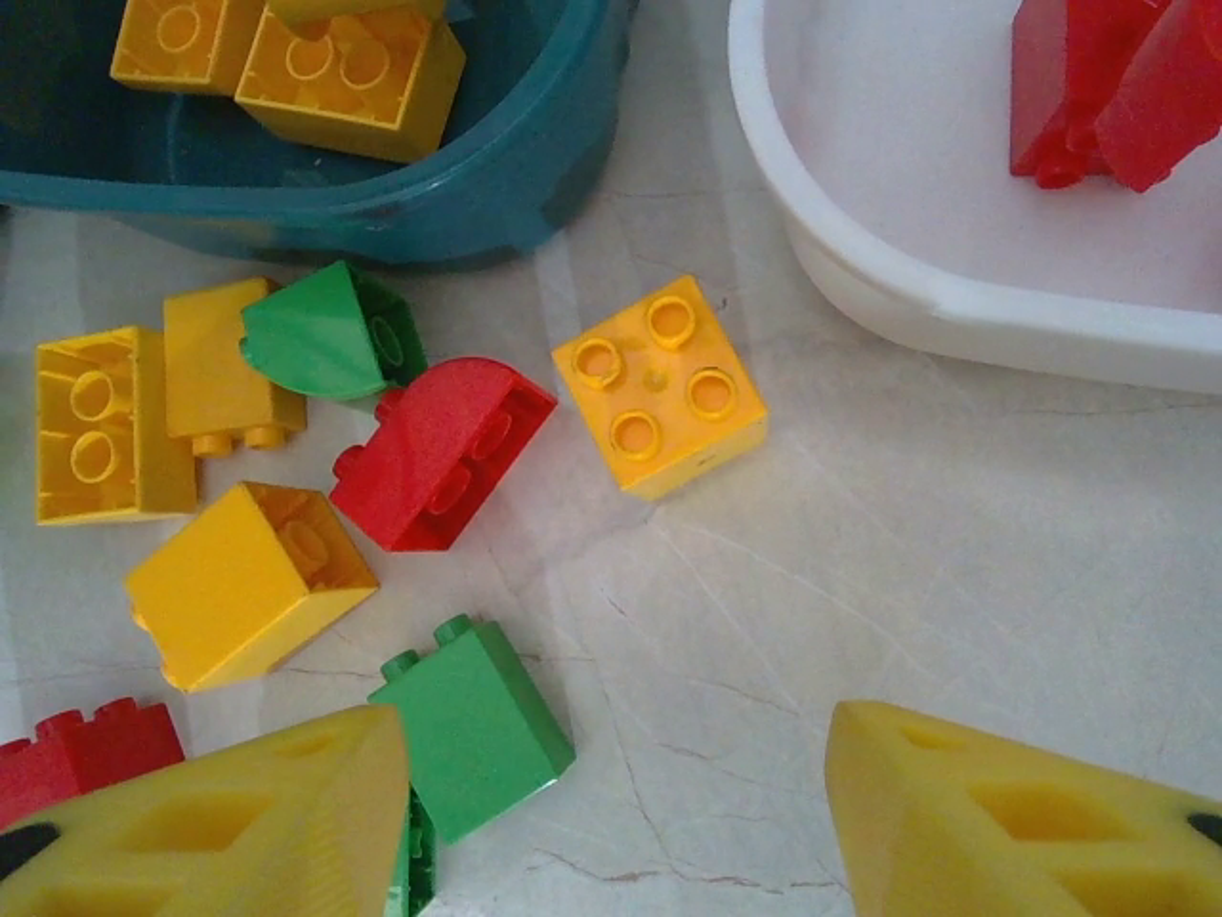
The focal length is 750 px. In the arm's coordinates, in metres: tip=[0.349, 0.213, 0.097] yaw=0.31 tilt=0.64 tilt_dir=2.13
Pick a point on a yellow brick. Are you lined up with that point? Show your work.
Yellow brick: pixel (260, 572)
Spot straight below the gripper: (679, 668)
Gap right in the image: about -0.089 m
Gap up in the image: about 0.023 m
Image right, in the arm's axes = (cos(yaw), sin(yaw)) = (cos(0.31), sin(0.31)) = (0.952, 0.305)
Image up, in the arm's axes = (-sin(yaw), cos(yaw)) = (-0.305, 0.952)
Move = gap right * image right + gap up * image up = -0.089 * (0.952, 0.305) + 0.023 * (-0.305, 0.952) = (-0.092, -0.005) m
New position = tip + move = (0.349, 0.213) + (-0.092, -0.005) = (0.257, 0.208) m
Length of the move = sqrt((-0.092)^2 + (-0.005)^2) = 0.092 m
Lined up (within 0.02 m)? 0.092 >= 0.02, so no
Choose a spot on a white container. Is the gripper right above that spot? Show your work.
White container: pixel (871, 104)
Spot straight below the gripper: (679, 668)
Gap right in the image: about 0.049 m
Gap up in the image: about 0.130 m
Image right, in the arm's axes = (cos(yaw), sin(yaw)) = (cos(0.31), sin(0.31)) = (0.952, 0.305)
Image up, in the arm's axes = (-sin(yaw), cos(yaw)) = (-0.305, 0.952)
Move = gap right * image right + gap up * image up = 0.049 * (0.952, 0.305) + 0.130 * (-0.305, 0.952) = (0.007, 0.139) m
New position = tip + move = (0.349, 0.213) + (0.007, 0.139) = (0.356, 0.352) m
Length of the move = sqrt(0.007^2 + 0.139^2) = 0.139 m
Lined up (within 0.02 m)? 0.139 >= 0.02, so no
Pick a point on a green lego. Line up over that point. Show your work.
Green lego: pixel (485, 740)
Spot straight below the gripper: (679, 668)
Gap right in the image: about -0.043 m
Gap up in the image: about -0.015 m
Image right, in the arm's axes = (cos(yaw), sin(yaw)) = (cos(0.31), sin(0.31)) = (0.952, 0.305)
Image up, in the arm's axes = (-sin(yaw), cos(yaw)) = (-0.305, 0.952)
Move = gap right * image right + gap up * image up = -0.043 * (0.952, 0.305) + (-0.015) * (-0.305, 0.952) = (-0.036, -0.027) m
New position = tip + move = (0.349, 0.213) + (-0.036, -0.027) = (0.313, 0.186) m
Length of the move = sqrt((-0.036)^2 + (-0.027)^2) = 0.045 m
Lined up already (within 0.02 m)? 0.045 >= 0.02, so no
